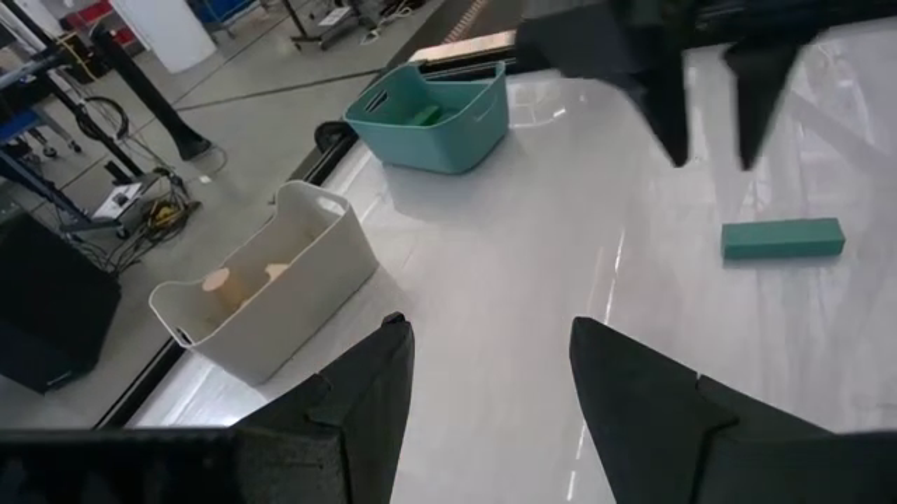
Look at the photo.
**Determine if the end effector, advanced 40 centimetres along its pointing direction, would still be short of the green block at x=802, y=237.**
No.

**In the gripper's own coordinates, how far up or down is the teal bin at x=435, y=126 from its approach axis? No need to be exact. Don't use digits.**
Two centimetres up.

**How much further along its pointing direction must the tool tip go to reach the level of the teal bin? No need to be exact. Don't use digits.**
Forty-three centimetres.

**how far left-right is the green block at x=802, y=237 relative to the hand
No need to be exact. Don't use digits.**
Twenty-four centimetres to the right.

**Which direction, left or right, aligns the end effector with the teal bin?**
Left.

